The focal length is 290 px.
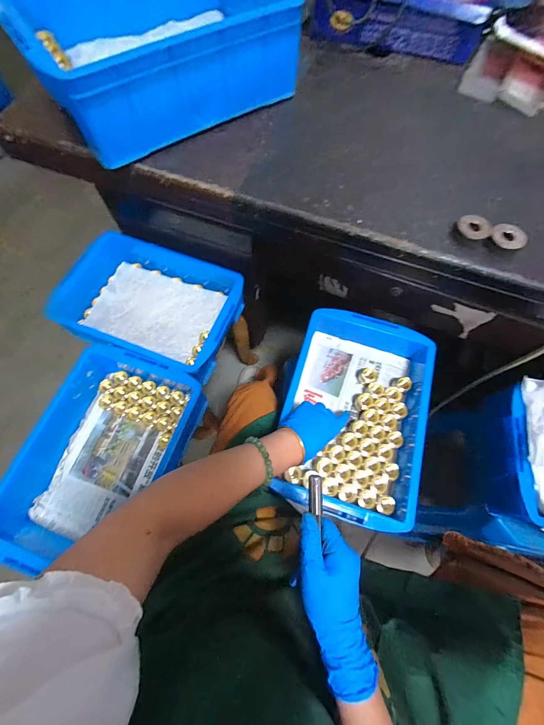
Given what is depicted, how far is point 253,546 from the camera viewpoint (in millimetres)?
418

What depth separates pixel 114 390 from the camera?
0.606m

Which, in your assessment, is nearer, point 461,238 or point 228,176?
point 461,238

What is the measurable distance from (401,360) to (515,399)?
0.198 meters

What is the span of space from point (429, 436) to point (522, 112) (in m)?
0.663

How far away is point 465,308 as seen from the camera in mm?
539

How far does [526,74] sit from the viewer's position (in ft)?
1.652

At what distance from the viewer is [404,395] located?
583mm

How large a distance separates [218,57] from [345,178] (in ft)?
0.737

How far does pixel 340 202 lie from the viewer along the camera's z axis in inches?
15.79

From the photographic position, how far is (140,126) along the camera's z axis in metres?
0.396

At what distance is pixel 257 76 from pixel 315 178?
0.556 feet

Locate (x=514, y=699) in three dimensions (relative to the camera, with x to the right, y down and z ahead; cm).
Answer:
(27.0, 37.5, 32.8)

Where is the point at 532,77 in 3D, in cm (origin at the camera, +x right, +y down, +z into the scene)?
(44.0, -48.2, 49.9)

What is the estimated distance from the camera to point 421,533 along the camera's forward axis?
752 millimetres

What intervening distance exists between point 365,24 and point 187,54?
14.18 inches

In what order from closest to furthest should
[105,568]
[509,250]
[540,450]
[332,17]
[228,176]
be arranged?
[105,568]
[509,250]
[228,176]
[332,17]
[540,450]

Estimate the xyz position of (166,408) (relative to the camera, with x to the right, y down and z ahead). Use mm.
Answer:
(-215, 95, 603)

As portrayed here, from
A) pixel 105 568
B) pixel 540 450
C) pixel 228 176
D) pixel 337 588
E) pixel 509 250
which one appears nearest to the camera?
pixel 105 568

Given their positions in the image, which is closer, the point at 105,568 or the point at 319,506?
the point at 105,568

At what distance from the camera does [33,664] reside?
15.9cm

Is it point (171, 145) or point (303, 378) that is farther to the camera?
point (303, 378)

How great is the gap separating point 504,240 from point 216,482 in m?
0.461
